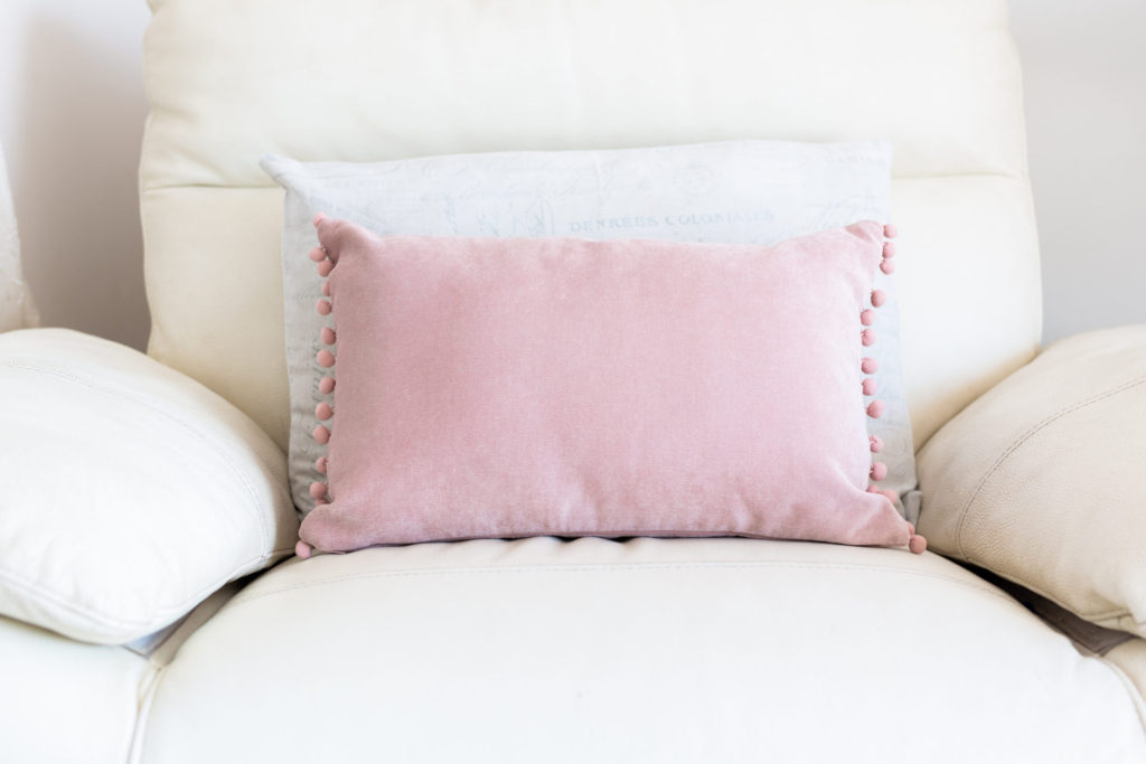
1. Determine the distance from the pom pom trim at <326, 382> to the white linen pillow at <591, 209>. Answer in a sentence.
The Euclidean distance from the pom pom trim at <326, 382> to the white linen pillow at <591, 209> measures 0.29 m.
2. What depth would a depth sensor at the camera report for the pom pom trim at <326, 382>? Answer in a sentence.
The range from the camera to the pom pom trim at <326, 382> is 1.32 m.
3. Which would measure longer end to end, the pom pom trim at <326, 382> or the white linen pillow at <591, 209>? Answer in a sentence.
Going by longest dimension, the larger of the pom pom trim at <326, 382> and the white linen pillow at <591, 209> is the white linen pillow.
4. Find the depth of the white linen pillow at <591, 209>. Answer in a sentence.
From the viewpoint of this photo, the white linen pillow at <591, 209> is 1.40 m away.
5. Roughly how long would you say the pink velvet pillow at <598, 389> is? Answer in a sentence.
In real life, the pink velvet pillow at <598, 389> is about 0.43 m long.
